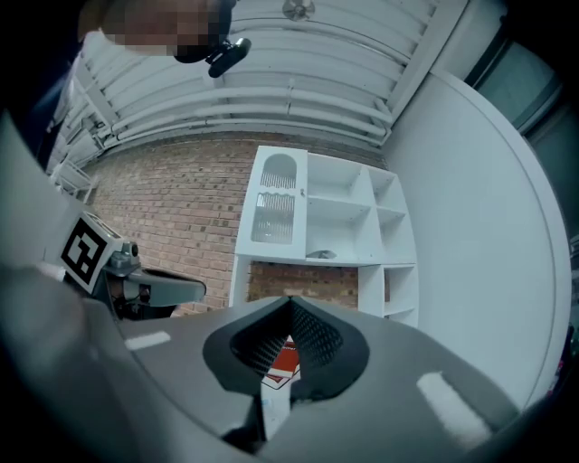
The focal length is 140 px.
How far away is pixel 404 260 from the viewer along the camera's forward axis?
0.641 meters

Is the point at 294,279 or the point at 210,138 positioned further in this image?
the point at 210,138

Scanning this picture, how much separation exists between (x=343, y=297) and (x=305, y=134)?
5.017 feet

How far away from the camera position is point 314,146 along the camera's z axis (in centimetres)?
121.9

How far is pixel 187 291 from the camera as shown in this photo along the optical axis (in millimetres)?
134

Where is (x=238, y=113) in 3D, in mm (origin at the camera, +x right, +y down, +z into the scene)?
(-540, -1160, 1067)

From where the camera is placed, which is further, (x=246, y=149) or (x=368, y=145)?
(x=368, y=145)

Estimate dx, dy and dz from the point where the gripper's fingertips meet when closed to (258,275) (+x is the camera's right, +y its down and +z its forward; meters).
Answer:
(-0.206, 0.234, 0.708)

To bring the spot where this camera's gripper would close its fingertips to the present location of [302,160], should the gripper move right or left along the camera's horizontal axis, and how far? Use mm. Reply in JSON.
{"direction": "right", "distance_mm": 65}

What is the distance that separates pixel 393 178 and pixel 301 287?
1.007 metres

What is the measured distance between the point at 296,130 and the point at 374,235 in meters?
1.275

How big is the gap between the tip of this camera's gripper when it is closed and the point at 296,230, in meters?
0.494

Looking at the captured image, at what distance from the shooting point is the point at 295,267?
2.807ft

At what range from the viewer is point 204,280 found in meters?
0.758

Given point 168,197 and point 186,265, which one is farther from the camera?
point 168,197

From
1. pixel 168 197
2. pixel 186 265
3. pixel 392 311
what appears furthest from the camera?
pixel 168 197

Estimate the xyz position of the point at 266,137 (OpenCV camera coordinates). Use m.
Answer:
(-0.257, -0.908, 1.191)

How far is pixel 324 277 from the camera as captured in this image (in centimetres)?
85.5

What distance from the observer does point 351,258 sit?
83.5cm

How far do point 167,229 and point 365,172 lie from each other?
1468 millimetres

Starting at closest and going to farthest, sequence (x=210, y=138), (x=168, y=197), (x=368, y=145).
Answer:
(x=168, y=197)
(x=210, y=138)
(x=368, y=145)

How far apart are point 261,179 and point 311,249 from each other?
1.619 ft

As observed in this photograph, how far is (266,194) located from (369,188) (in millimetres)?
613

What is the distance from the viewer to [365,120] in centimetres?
117.6

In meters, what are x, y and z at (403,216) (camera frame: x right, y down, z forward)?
(0.726, -0.084, 0.743)

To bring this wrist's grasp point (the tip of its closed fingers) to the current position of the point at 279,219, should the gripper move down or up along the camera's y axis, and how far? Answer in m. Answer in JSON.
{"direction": "up", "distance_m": 0.100}

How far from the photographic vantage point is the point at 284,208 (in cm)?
63.7
